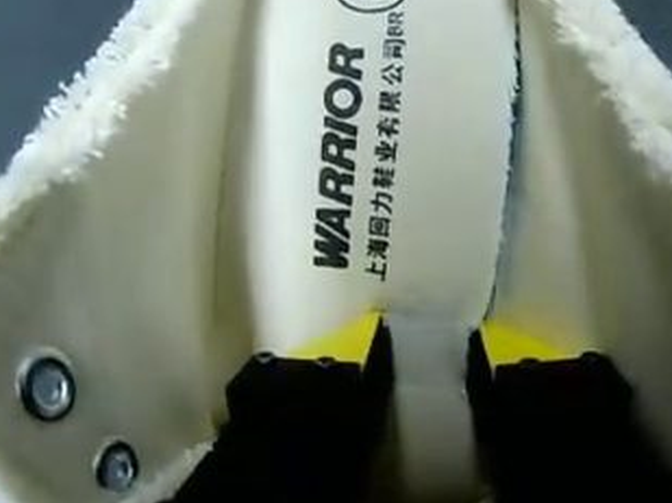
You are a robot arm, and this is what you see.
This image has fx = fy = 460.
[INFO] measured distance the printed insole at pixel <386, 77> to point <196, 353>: 3 inches.
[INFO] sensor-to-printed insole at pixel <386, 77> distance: 4 inches.
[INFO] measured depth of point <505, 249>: 4 inches.
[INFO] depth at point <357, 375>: 3 inches.
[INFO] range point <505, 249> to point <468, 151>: 1 inch.
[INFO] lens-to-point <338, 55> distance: 4 inches.
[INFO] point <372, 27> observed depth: 3 inches.
